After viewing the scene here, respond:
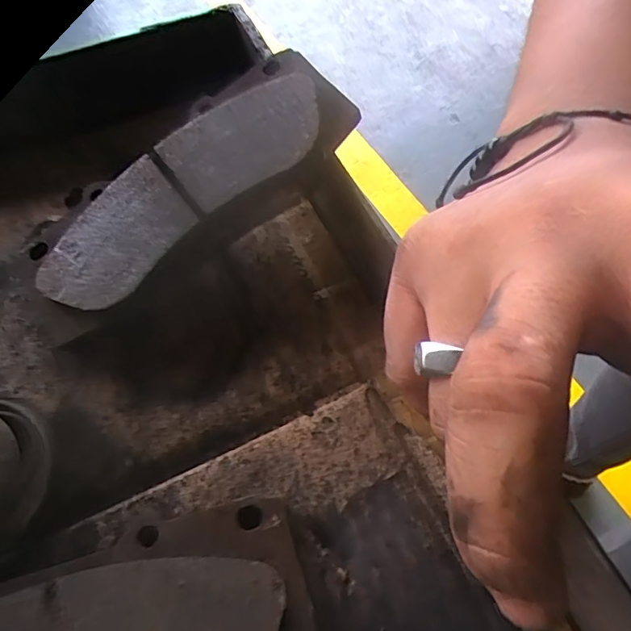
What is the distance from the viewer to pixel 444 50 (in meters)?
1.556

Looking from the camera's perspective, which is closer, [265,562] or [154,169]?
[265,562]

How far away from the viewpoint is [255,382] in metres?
0.193

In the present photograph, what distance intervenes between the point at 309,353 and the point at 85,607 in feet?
0.350

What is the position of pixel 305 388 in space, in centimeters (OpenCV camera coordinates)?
(-0.4, 2.7, 19.2)

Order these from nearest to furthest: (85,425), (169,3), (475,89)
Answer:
(85,425), (475,89), (169,3)

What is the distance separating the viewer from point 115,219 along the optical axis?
195mm

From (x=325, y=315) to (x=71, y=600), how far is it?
12.6 centimetres

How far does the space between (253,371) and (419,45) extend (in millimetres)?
1636

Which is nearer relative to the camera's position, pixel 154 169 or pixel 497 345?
pixel 497 345

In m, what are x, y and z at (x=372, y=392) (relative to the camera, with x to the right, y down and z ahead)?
(0.021, 0.029, 0.191)

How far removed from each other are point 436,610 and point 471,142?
1.464 meters

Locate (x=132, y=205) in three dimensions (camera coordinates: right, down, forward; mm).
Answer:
(-69, -42, 195)

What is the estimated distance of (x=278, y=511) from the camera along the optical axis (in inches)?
6.51

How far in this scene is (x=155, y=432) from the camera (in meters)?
0.183

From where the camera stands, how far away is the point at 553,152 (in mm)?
160

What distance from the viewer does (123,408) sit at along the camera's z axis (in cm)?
18.7

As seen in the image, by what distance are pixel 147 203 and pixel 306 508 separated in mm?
125

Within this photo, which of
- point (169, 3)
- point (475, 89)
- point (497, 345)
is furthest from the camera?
point (169, 3)

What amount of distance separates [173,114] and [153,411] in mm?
157

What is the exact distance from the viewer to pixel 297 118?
0.189 meters

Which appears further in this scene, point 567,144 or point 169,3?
point 169,3

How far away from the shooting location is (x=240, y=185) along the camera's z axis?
18.7 centimetres
